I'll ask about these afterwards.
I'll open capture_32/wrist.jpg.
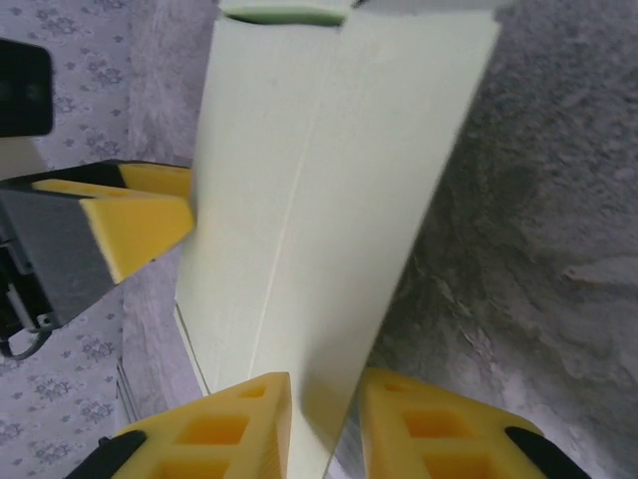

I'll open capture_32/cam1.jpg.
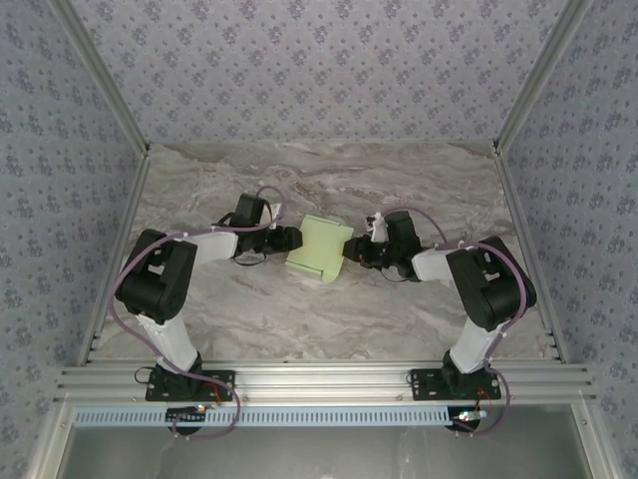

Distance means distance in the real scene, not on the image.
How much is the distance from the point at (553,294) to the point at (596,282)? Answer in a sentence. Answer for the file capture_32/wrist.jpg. A straight line from the point at (553,294) to the point at (596,282) would be 1.0 cm long.
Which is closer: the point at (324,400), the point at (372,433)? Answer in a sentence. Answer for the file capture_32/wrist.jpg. Measured from the camera, the closer of the point at (324,400) and the point at (372,433) is the point at (372,433).
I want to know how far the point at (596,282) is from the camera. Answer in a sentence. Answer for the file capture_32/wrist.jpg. Looking through the camera, the point at (596,282) is about 8.4 cm away.
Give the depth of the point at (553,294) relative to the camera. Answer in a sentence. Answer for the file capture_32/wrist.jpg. The camera is separated from the point at (553,294) by 9.1 cm.
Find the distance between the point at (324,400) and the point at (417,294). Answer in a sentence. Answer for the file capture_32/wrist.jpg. The distance separating the point at (324,400) and the point at (417,294) is roughly 4.6 cm.
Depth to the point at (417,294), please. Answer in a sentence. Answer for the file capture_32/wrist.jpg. Looking through the camera, the point at (417,294) is about 12.6 cm away.
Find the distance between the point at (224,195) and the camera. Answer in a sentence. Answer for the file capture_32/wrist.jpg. Judging by eye, the point at (224,195) is 15.2 cm from the camera.
